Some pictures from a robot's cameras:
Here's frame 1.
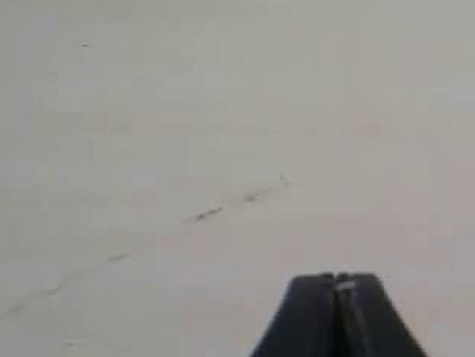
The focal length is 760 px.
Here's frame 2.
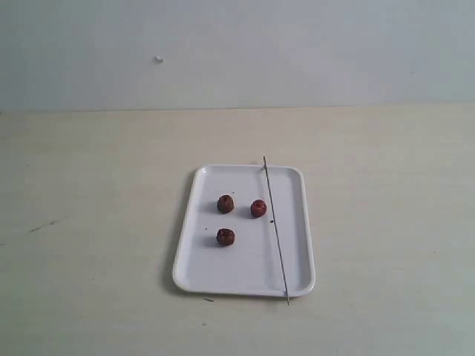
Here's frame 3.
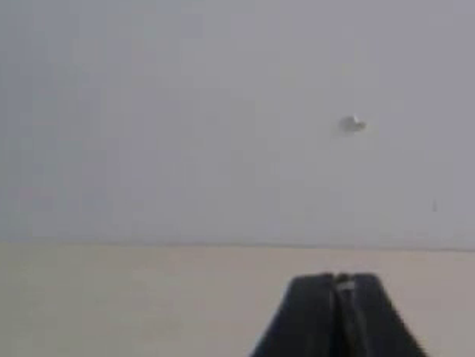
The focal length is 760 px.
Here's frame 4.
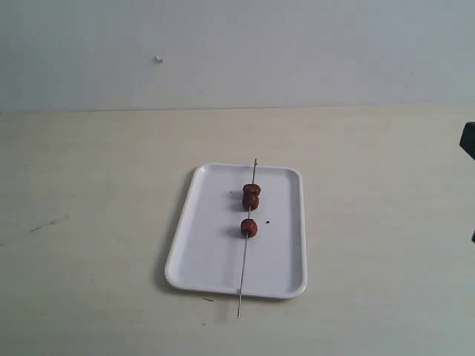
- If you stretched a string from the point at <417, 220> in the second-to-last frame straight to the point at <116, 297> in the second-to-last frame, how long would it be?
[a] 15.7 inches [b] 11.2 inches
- [b] 11.2 inches
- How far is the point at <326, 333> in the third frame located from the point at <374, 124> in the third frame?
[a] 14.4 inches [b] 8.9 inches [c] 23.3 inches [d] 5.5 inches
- [c] 23.3 inches
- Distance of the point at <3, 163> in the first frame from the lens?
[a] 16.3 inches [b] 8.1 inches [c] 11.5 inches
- [a] 16.3 inches
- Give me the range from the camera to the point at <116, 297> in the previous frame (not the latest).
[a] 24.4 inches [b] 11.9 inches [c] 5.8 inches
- [a] 24.4 inches
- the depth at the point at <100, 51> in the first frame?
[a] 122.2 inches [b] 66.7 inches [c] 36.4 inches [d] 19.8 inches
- [d] 19.8 inches
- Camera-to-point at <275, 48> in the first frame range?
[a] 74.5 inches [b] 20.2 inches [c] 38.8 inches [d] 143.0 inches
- [b] 20.2 inches
